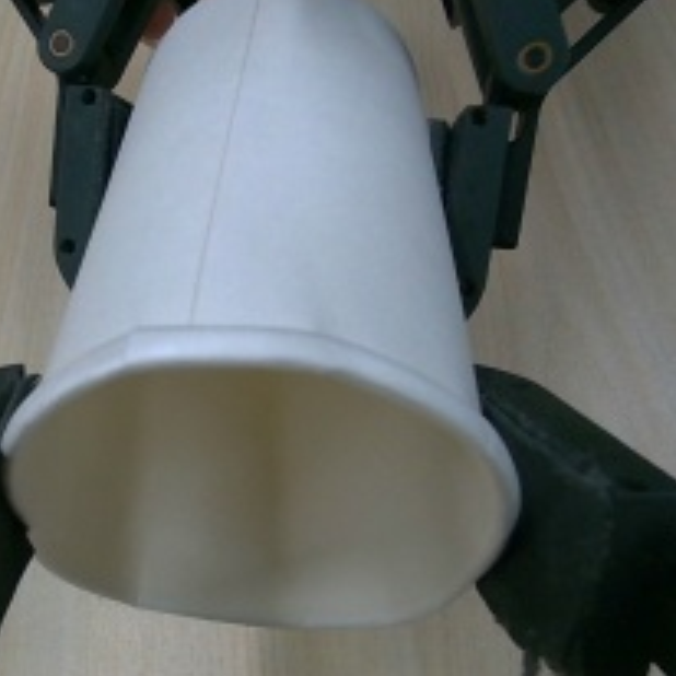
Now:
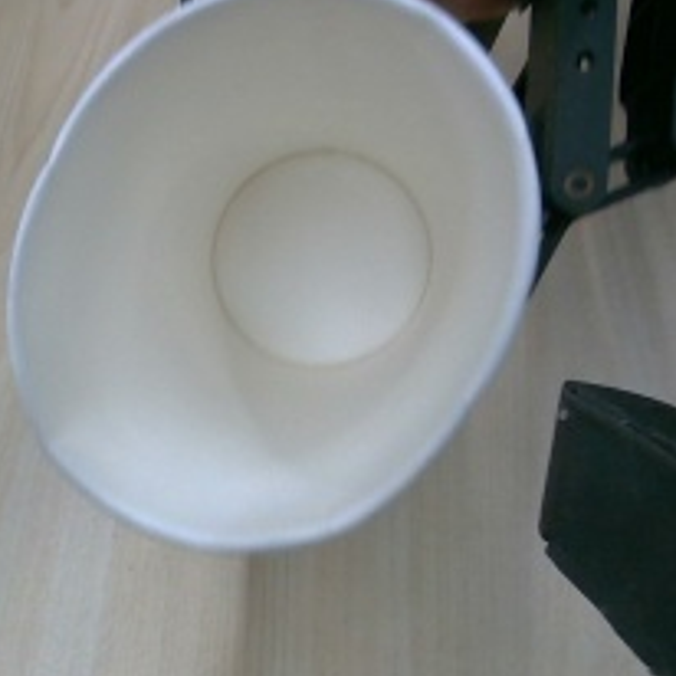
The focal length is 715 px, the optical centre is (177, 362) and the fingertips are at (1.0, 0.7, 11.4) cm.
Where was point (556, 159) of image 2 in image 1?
[496, 44]
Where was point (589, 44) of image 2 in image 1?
out of view
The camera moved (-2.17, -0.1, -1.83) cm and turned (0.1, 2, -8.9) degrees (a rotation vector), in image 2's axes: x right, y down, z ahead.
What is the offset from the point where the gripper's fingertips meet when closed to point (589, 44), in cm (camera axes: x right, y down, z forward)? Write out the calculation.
Same point in image 1: out of view, so can't triangulate
Depth ≈ 13.0 cm
Right of the camera ≈ 7.6 cm
Down from the camera ≈ -5.9 cm
From the fingertips = (right, down, depth) - fingertips = (7.6, -5.9, 13.0) - (1.0, 0.7, 11.4) = (6.6, -6.6, 1.6) cm
Between the fingers? no
